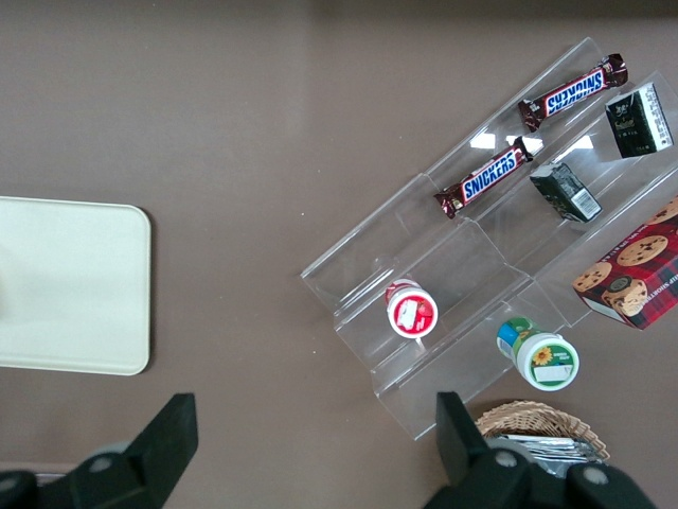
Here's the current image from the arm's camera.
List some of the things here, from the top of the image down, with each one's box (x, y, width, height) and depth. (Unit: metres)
clear plastic organizer: [302, 38, 376, 400]; 0.598 m
chocolate bar: [434, 137, 99, 81]; 0.523 m
chocolate bar: [530, 163, 72, 60]; 0.480 m
white round container: [386, 279, 53, 60]; 0.408 m
white round container: [497, 317, 82, 74]; 0.372 m
wicker basket: [476, 401, 134, 59]; 0.593 m

